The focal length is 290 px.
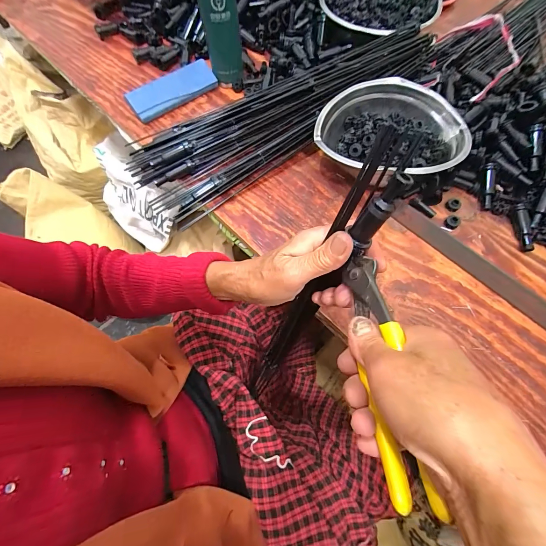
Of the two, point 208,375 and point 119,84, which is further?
point 119,84

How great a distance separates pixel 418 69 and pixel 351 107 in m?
0.175

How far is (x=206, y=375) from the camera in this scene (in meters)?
0.437

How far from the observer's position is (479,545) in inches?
4.65

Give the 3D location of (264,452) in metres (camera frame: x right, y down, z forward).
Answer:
(-0.012, 0.266, 0.424)

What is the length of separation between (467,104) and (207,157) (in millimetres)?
427

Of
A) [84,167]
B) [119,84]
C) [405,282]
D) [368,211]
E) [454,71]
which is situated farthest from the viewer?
[84,167]

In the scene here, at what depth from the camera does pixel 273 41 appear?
1.895 feet

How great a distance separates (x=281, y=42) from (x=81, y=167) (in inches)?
33.62

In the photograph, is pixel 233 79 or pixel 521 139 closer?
pixel 521 139

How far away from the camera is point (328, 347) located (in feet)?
3.447

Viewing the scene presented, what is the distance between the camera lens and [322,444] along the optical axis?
0.492 metres

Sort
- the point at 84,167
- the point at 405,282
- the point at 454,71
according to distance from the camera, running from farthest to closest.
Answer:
the point at 84,167
the point at 454,71
the point at 405,282

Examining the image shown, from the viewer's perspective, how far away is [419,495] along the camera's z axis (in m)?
0.894

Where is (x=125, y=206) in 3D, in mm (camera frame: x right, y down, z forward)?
(-451, -203, 878)

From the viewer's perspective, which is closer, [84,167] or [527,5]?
[527,5]

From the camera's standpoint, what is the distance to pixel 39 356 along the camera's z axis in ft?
0.521

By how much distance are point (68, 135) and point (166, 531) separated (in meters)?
1.240

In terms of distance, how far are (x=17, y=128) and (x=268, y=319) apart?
2023 millimetres

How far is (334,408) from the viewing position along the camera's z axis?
2.019 feet

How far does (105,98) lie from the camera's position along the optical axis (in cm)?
55.5

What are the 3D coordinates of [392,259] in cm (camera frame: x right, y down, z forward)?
(16.4, -1.8, 39.3)

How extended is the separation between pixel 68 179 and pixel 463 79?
4.068ft
